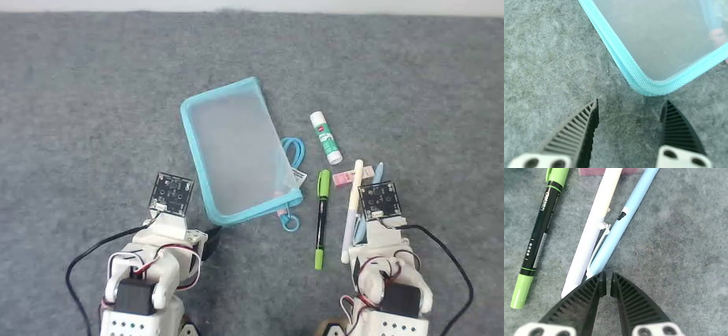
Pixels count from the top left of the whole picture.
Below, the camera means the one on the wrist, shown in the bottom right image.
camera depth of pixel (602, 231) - 14cm
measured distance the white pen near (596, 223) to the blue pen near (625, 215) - 3cm
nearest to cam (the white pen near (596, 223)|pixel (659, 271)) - the white pen near (596, 223)
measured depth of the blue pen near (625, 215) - 13cm
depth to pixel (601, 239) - 13cm
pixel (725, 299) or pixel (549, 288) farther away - pixel (725, 299)
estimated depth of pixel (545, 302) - 13cm
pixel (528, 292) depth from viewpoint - 13cm
